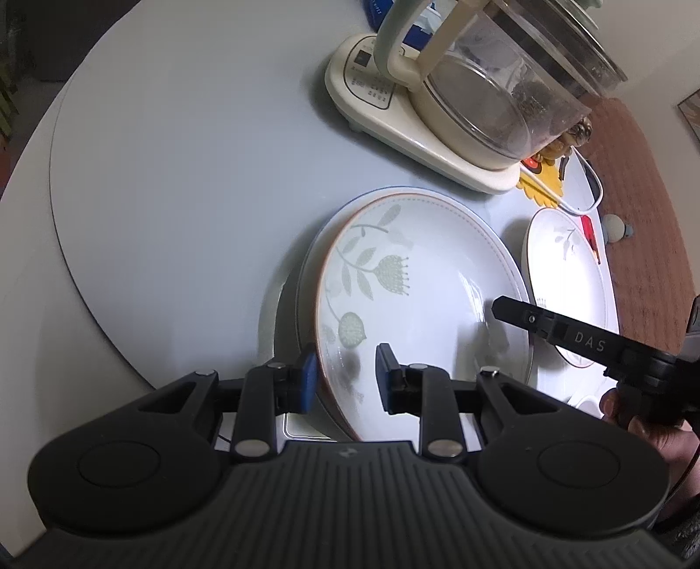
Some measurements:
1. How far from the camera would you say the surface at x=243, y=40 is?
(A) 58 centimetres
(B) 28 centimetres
B
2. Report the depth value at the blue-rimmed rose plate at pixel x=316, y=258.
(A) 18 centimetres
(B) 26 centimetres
A
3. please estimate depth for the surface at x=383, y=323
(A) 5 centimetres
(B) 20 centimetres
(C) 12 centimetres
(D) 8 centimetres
B
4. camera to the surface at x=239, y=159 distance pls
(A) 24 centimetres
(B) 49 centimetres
A
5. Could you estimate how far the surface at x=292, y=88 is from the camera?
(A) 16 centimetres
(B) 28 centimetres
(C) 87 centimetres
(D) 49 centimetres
B
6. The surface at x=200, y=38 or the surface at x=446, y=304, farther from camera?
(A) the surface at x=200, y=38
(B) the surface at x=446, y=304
A
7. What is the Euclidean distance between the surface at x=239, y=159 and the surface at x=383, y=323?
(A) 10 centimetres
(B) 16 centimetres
B
